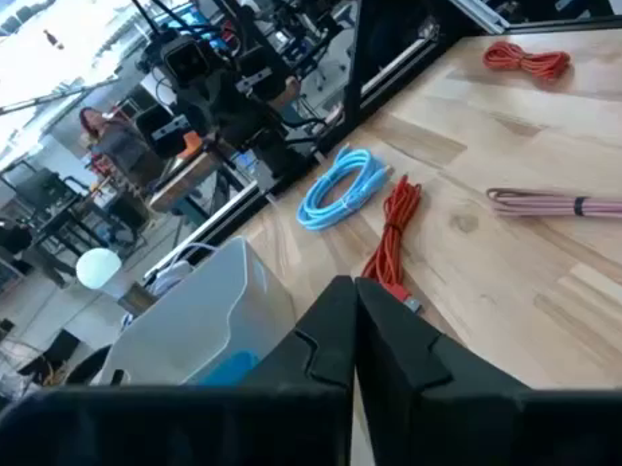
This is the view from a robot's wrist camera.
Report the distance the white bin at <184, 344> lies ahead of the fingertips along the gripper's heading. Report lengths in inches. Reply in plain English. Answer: In the gripper's forward direction, the gap from the tips to the white bin at <184, 344> measures 12.9in.
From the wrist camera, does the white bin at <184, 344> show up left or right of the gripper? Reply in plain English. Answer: Measured against the claw, the white bin at <184, 344> lies left.
